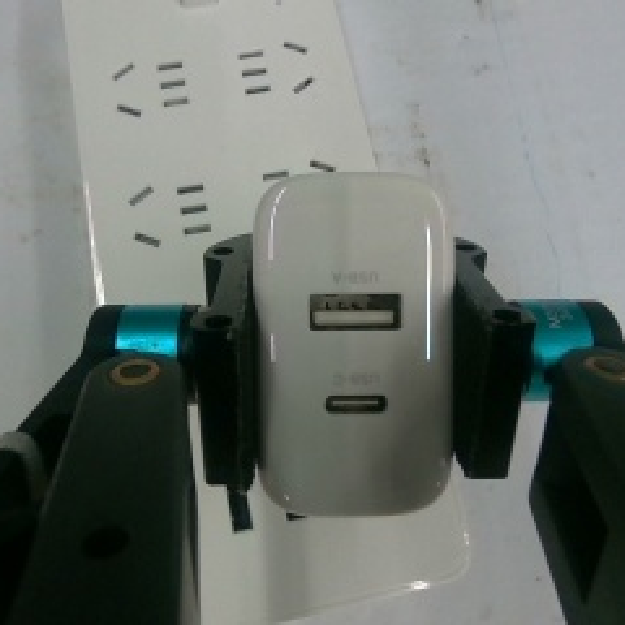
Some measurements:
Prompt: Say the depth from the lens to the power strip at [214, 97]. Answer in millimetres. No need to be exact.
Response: 171

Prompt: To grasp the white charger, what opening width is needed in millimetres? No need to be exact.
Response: 32

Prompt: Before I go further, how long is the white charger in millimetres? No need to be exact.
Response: 59

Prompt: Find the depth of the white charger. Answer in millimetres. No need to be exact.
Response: 97

